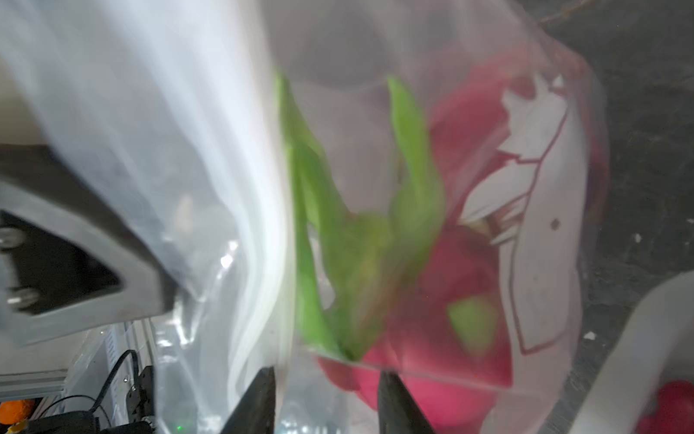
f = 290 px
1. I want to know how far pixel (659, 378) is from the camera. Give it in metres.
0.112 m.
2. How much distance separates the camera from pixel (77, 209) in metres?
0.085 m.
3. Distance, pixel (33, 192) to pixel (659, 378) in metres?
0.217 m.
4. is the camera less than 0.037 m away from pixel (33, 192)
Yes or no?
No.
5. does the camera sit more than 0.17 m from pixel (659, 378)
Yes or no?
No.
